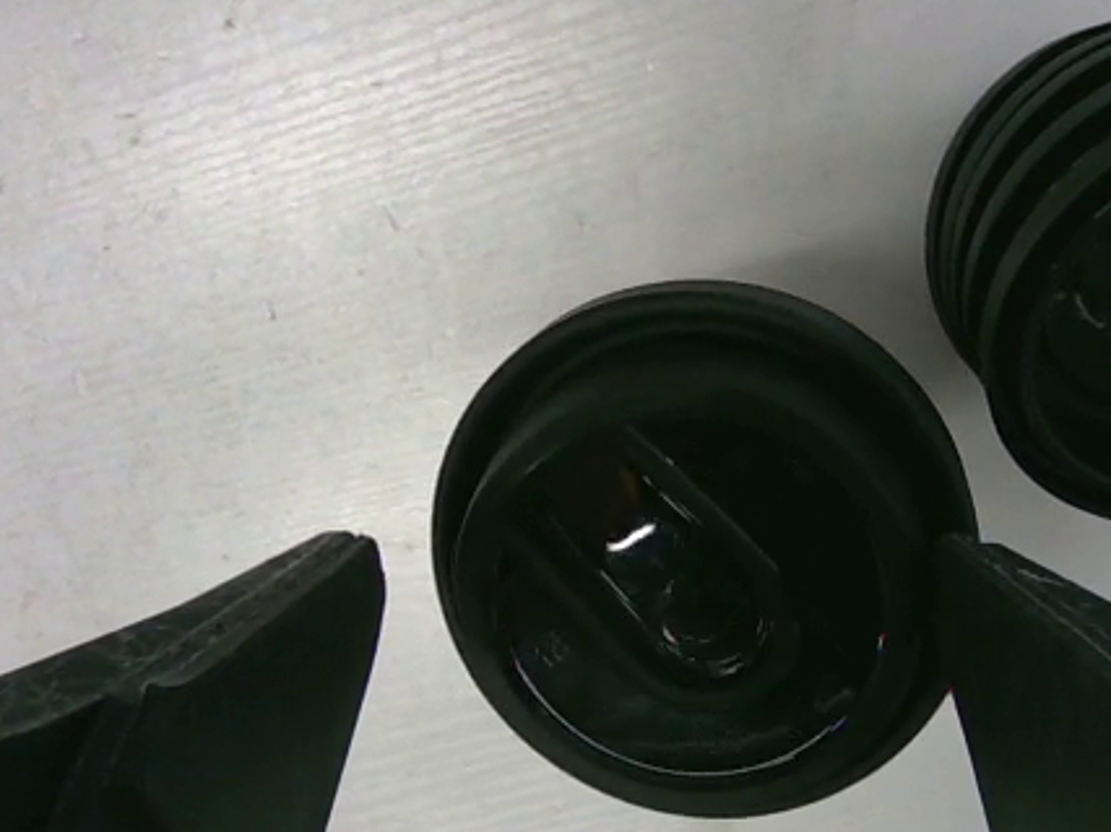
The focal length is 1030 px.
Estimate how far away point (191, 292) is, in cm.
25.3
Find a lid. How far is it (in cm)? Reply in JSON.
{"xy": [701, 487], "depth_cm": 12.8}
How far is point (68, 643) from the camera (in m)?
0.276
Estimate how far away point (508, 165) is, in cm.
24.4
